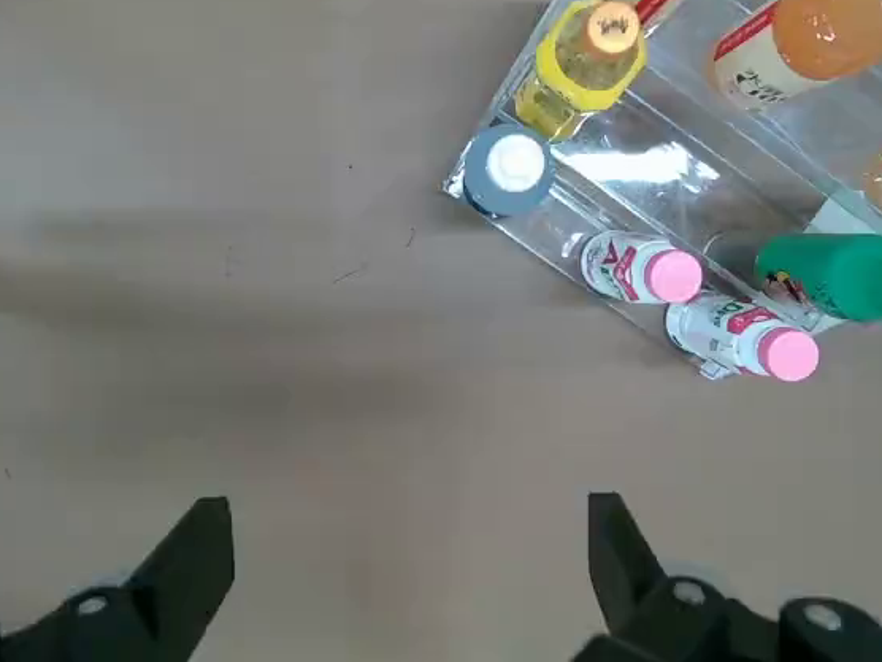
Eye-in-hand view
> What's the lateral misalignment of the green bottle relative to the jaws? Use a full sentence.
The arm's lateral step to align the jaws with the green bottle is 29.3 cm to the right.
> Find the offset of the tan cap from the fingertip point, expressed in the gripper frame. Use a full sentence.
Your fingertips get to the tan cap if you move the hand 9.7 cm to the right, 17.2 cm up and 19.7 cm forward.
> How much more must the gripper move forward for its fingers to be level with the green bottle? Use a full sentence.
Along the tool axis, the green bottle sits beyond the tool tip by 27.6 cm.
